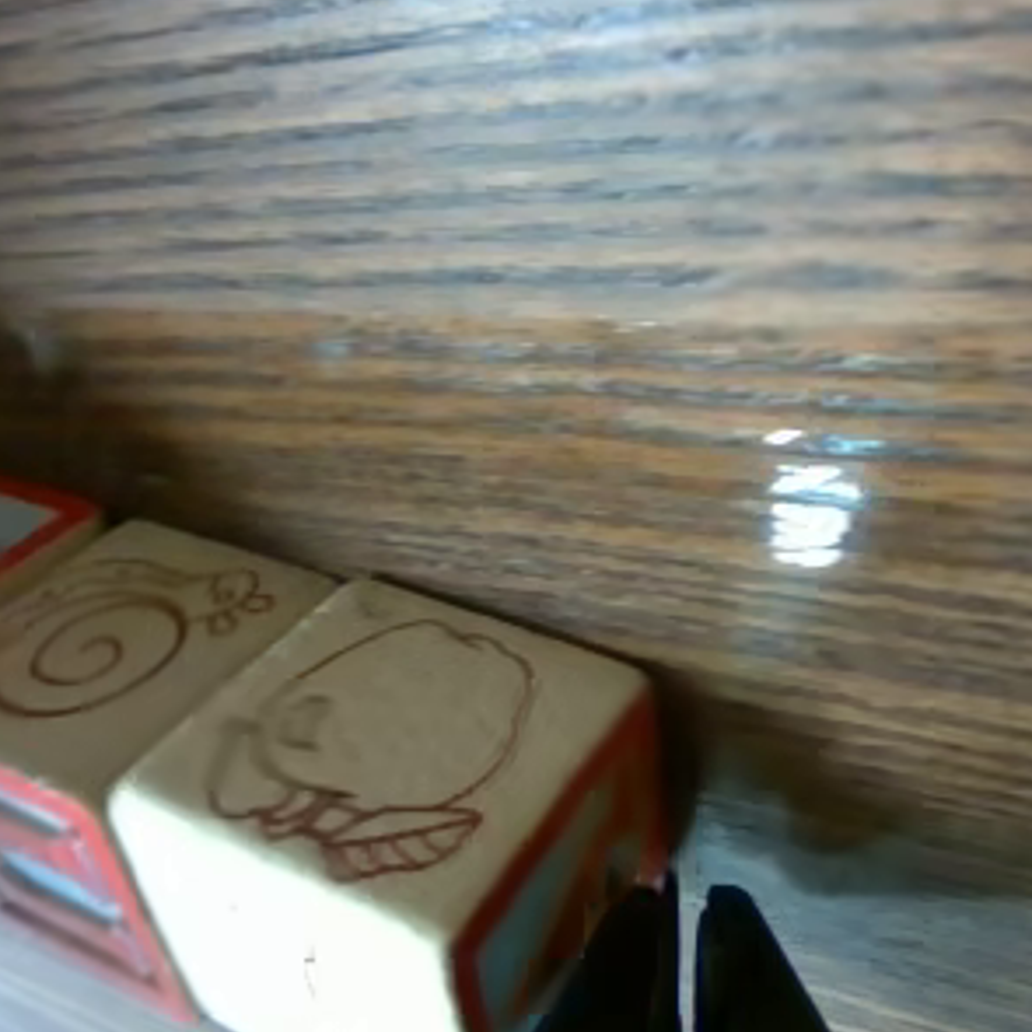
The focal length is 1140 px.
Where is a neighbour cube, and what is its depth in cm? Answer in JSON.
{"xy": [390, 823], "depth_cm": 7.9}
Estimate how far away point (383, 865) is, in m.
0.076
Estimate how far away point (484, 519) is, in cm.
9.2
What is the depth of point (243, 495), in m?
0.105
